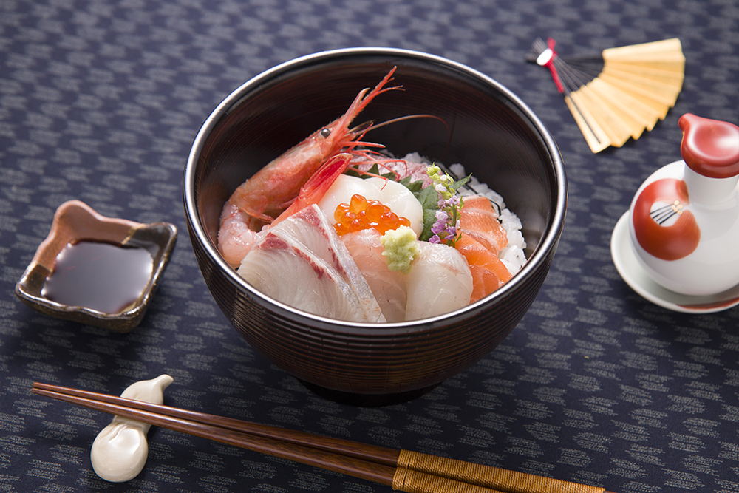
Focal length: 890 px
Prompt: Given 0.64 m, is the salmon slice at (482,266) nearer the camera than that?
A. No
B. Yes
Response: B. Yes

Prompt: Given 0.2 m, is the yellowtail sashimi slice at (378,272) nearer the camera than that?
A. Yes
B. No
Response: B. No

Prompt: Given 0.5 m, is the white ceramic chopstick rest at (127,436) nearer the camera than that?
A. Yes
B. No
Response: A. Yes

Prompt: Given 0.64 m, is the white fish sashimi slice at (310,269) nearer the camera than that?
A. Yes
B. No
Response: A. Yes

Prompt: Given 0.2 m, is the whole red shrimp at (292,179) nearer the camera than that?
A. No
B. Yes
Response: A. No

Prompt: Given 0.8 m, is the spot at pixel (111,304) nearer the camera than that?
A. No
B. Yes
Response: B. Yes

